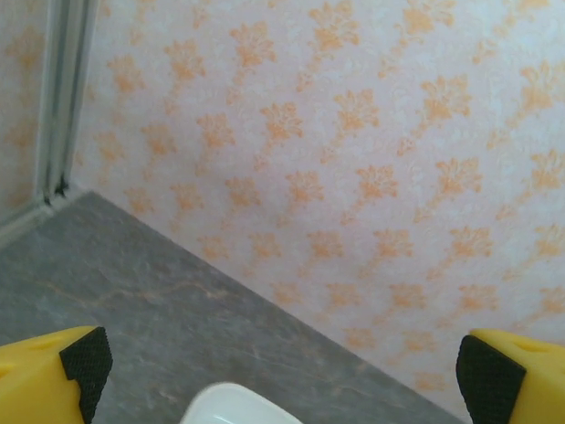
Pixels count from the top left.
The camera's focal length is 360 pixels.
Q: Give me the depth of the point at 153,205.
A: The point at 153,205 sits about 58.4 centimeters away.
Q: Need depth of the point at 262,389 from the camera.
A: About 49.5 centimeters.
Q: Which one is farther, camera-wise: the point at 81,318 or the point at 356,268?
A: I'd go with the point at 356,268.
